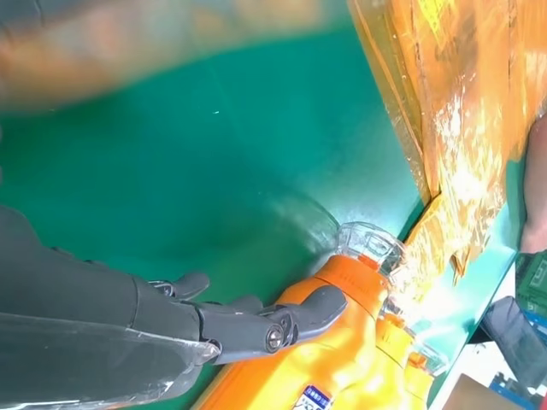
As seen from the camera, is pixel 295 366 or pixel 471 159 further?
pixel 471 159

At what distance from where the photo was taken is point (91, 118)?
0.170 metres

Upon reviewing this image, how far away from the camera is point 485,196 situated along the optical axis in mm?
590

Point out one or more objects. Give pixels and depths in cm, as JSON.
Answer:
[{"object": "orange bottle", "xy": [336, 360], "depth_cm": 24.9}]

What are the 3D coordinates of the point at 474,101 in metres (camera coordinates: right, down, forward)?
(0.228, -0.118, 0.444)

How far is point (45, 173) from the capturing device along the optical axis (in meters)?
0.163

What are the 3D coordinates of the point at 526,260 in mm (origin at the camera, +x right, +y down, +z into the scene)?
(1951, 427, 3038)

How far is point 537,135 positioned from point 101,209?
0.707 metres

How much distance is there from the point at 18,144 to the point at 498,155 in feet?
1.975

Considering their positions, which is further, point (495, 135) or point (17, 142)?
point (495, 135)

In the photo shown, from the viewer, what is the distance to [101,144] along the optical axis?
17.7 centimetres

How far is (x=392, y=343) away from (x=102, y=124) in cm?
31.8

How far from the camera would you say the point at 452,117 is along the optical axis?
41.5cm

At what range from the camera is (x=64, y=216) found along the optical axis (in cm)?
17.5

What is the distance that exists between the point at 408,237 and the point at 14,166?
38.1 centimetres

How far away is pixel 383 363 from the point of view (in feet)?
1.135

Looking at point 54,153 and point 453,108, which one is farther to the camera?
point 453,108

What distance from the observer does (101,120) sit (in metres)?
0.173
